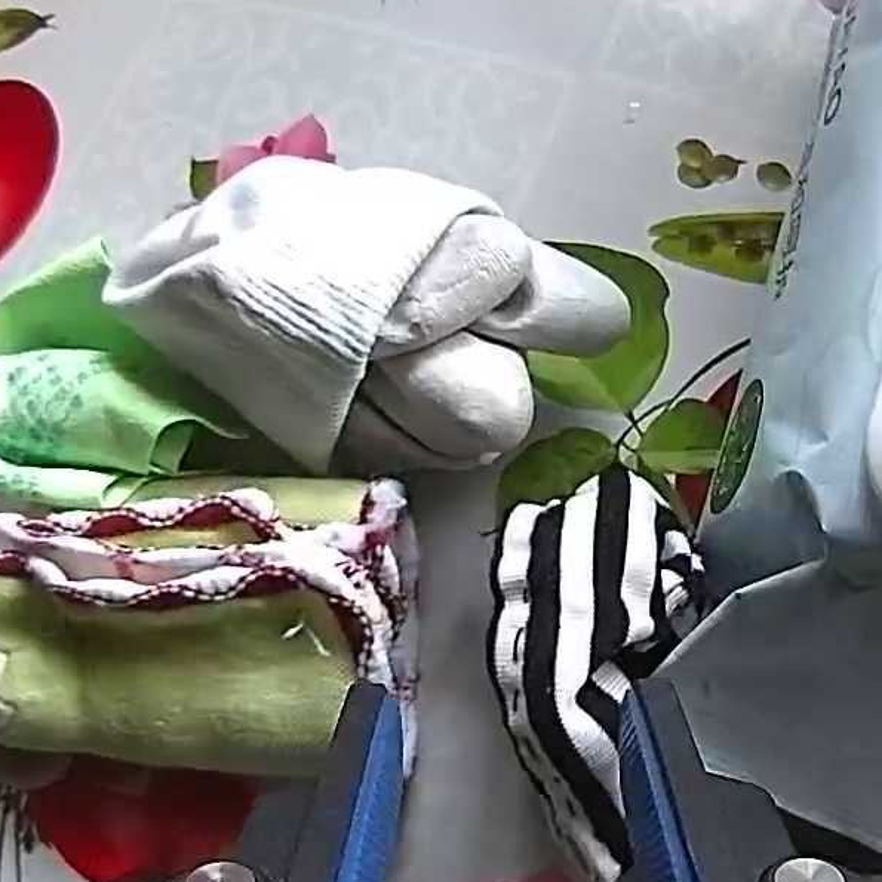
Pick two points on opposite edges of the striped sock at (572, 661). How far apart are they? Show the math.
Real size ≈ 5.6 cm
Edges: (535, 790), (629, 469)
Size in pixels = √((629 - 535)² + (790 - 469)²) = 334 px
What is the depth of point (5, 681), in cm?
16.4
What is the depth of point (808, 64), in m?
0.193
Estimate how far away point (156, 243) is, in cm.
17.4
